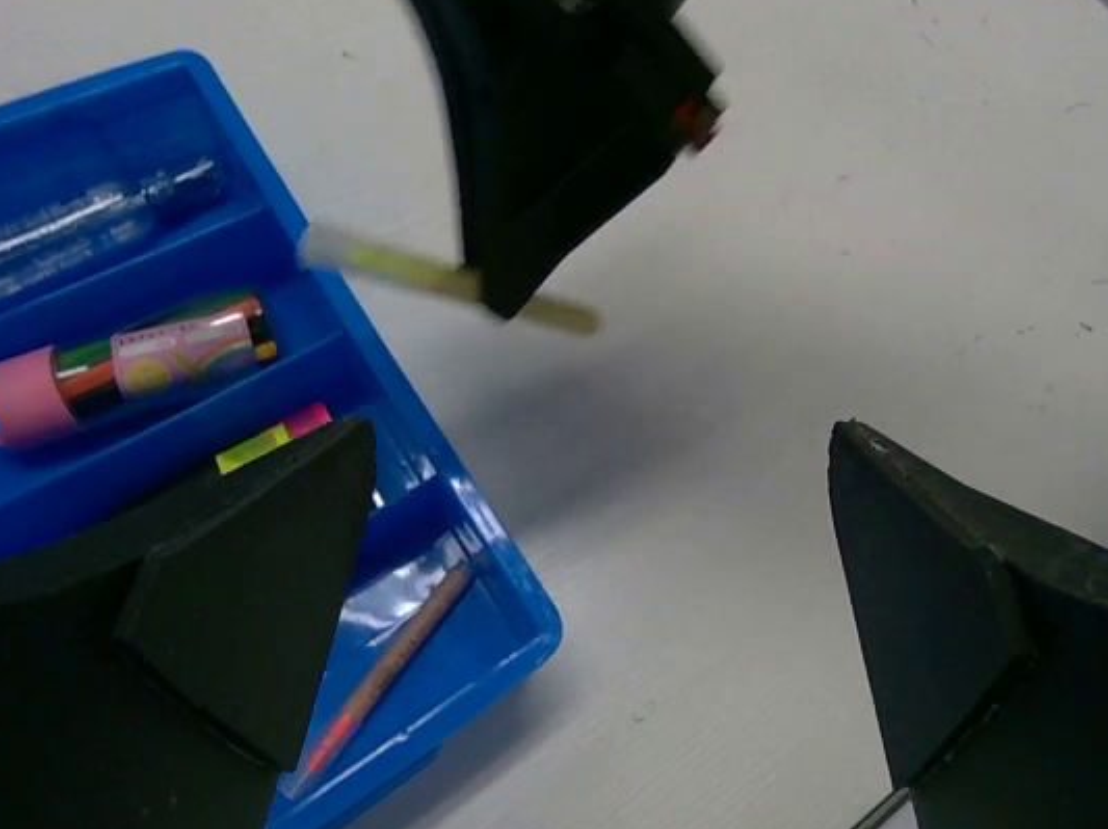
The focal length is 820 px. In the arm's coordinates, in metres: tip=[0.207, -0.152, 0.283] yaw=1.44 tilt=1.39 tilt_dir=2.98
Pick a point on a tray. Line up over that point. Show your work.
Tray: at (136, 119)
Where the gripper would land: (517, 633)
Offset right in the image ≈ -0.215 m
Offset up in the image ≈ 0.244 m
Image right, in the arm's axes = (cos(yaw), sin(yaw)) = (cos(1.44), sin(1.44)) = (0.130, 0.991)
Image up, in the arm's axes = (-sin(yaw), cos(yaw)) = (-0.991, 0.130)
Move = offset right × image right + offset up × image up = -0.215 × (0.130, 0.991) + 0.244 × (-0.991, 0.130) = (-0.270, -0.181) m
Goal = tip + move = (0.207, -0.152) + (-0.270, -0.181) = (-0.063, -0.333) m
Distance to move = √((-0.270)² + (-0.181)²) = 0.325 m
Lined up already (within 0.02 m)? 0.325 ≥ 0.02, so no
